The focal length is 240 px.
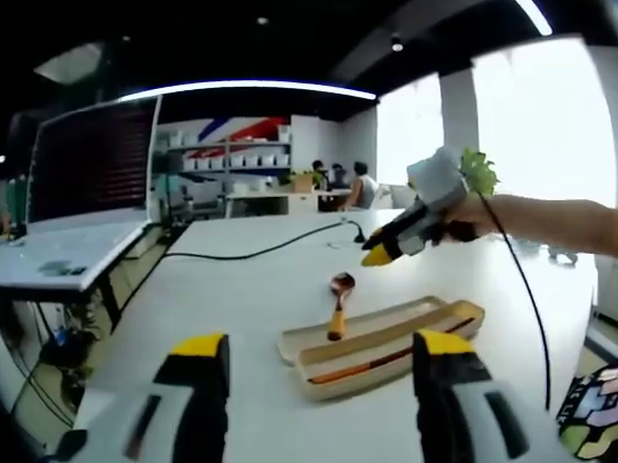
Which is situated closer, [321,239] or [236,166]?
[321,239]

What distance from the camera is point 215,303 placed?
0.32 m

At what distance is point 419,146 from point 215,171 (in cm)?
400.8

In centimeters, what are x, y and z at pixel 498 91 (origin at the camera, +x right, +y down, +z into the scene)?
(222.7, -169.8, 168.9)

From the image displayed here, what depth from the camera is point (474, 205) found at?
9.36 inches

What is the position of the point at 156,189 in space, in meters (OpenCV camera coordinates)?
(-2.787, -0.756, 3.531)

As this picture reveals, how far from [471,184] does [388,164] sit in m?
3.49

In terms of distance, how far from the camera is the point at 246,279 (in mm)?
403

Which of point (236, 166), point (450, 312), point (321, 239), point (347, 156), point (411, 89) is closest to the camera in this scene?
point (450, 312)

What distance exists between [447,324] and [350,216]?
880 mm

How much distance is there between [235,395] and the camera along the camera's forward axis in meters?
0.16

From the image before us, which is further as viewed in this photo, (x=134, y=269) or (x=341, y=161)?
(x=341, y=161)

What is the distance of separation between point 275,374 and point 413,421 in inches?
5.11

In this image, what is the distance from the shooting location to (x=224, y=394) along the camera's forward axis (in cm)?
7.2

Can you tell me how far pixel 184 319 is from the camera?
0.866ft

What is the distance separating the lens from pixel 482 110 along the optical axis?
198.6 cm

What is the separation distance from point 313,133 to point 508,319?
5.56 m

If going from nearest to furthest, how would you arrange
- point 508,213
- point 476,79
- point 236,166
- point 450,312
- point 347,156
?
point 508,213, point 450,312, point 476,79, point 236,166, point 347,156

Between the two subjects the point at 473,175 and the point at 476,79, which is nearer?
the point at 473,175

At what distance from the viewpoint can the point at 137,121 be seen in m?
0.30

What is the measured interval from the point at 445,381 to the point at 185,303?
13.72 inches

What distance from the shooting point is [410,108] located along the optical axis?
3251 mm

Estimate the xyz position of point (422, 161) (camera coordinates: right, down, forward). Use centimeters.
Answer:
(14.5, -9.0, 26.4)
